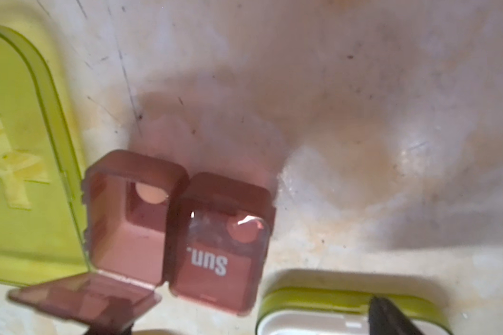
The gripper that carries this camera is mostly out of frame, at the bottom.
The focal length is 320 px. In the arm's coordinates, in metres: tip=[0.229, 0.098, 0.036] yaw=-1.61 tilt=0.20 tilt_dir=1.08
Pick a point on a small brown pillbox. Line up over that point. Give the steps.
Small brown pillbox: at (221, 256)
Where the gripper would land: (251, 307)
Offset right in the image ≈ -0.009 m
Offset up in the image ≈ 0.019 m
Image right, in the arm's axes = (cos(yaw), sin(yaw)) = (cos(-1.61), sin(-1.61)) = (-0.039, -0.999)
Image up, in the arm's axes = (-sin(yaw), cos(yaw)) = (0.999, -0.039)
Move = offset right × image right + offset up × image up = -0.009 × (-0.039, -0.999) + 0.019 × (0.999, -0.039) = (0.019, 0.008) m
New position = tip + move = (0.229, 0.098) + (0.019, 0.008) = (0.248, 0.106) m
Distance to move = √(0.019² + 0.008²) = 0.021 m
Lined up already (within 0.02 m)? 0.021 ≥ 0.02, so no
